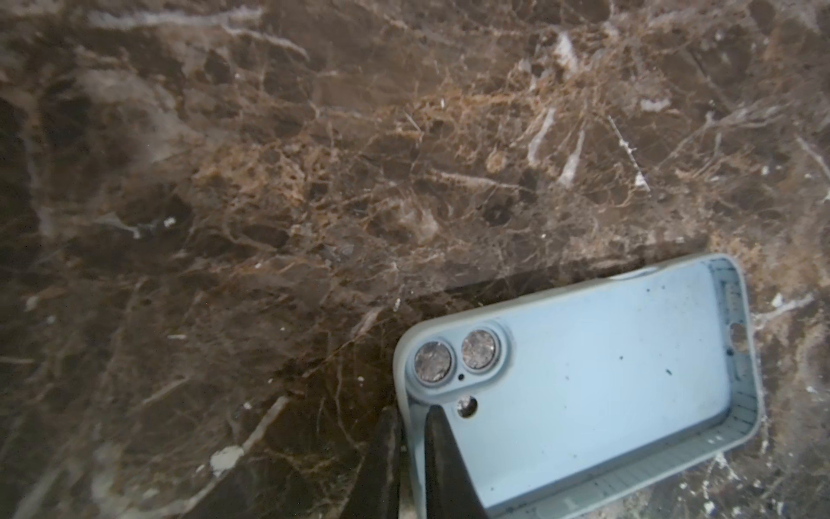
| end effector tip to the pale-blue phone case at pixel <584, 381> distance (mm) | 72 |
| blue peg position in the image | Not found. |
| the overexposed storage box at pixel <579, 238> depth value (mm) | Not in view. |
